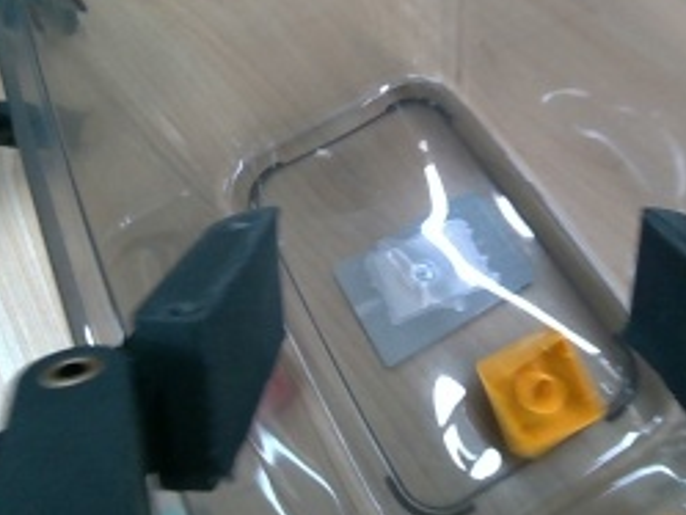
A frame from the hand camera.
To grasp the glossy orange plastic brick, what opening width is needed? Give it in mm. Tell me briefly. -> Best guess: 37 millimeters.
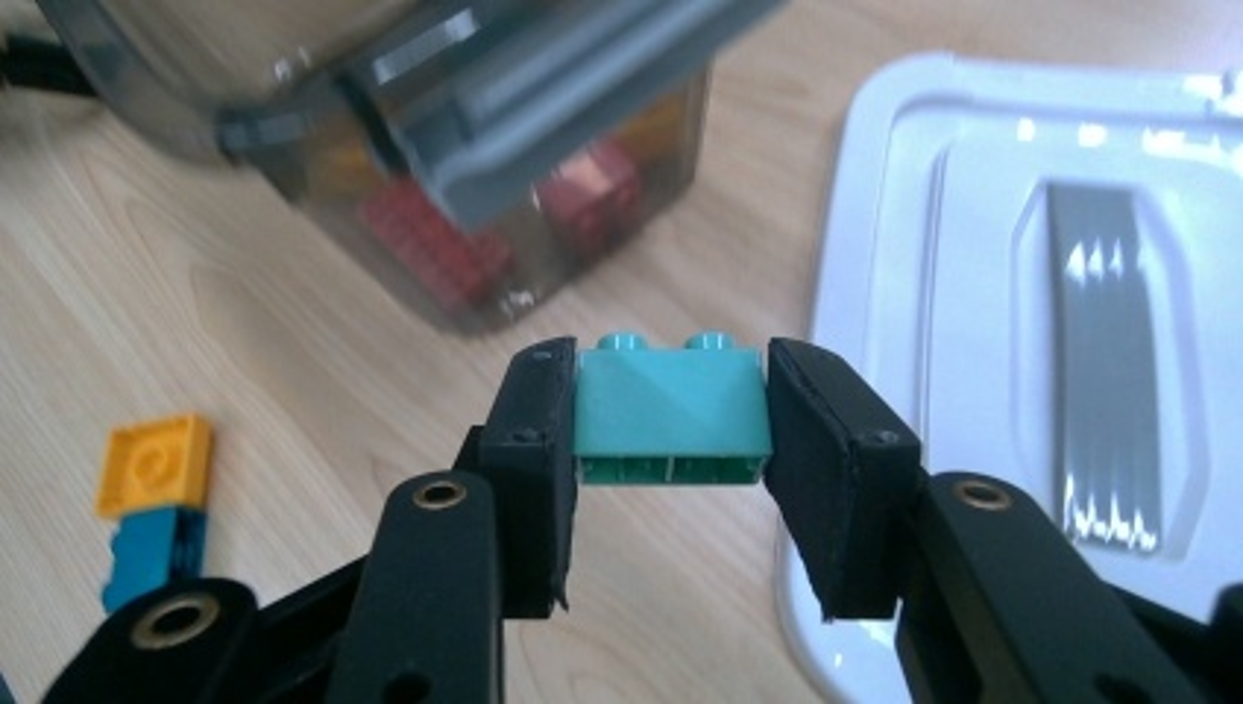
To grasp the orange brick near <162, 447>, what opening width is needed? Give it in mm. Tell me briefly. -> Best guess: 34 millimeters.
